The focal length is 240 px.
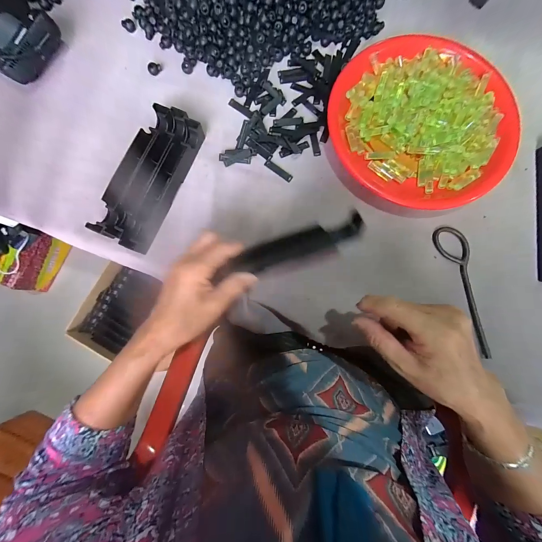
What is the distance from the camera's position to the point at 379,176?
13.61 inches

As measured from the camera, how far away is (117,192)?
0.323 metres

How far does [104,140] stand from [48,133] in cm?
8.2

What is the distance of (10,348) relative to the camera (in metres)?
0.840

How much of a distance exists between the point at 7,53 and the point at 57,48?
0.220 ft

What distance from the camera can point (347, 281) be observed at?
32.6 cm

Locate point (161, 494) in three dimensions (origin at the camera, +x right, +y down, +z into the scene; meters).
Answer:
(-0.096, 0.197, 0.212)

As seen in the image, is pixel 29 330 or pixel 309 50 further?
pixel 29 330

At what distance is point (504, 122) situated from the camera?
1.108ft

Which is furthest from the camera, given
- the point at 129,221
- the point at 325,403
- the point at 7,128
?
the point at 7,128

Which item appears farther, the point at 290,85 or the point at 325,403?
the point at 290,85

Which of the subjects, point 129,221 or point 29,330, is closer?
point 129,221

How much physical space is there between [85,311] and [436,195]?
866 millimetres

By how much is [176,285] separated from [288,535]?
0.209 meters

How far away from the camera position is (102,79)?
0.373 metres

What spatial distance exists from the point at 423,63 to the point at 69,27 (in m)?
0.553

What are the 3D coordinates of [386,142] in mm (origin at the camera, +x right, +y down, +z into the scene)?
(168, -187, 348)

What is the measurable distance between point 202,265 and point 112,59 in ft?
1.308

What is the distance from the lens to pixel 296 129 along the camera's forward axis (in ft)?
1.172

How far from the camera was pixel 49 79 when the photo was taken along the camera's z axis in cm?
37.2

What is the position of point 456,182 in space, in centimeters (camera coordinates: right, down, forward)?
(26.0, -12.4, 33.6)

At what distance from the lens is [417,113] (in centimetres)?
33.3

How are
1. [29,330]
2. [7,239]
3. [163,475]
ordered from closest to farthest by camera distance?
1. [163,475]
2. [7,239]
3. [29,330]
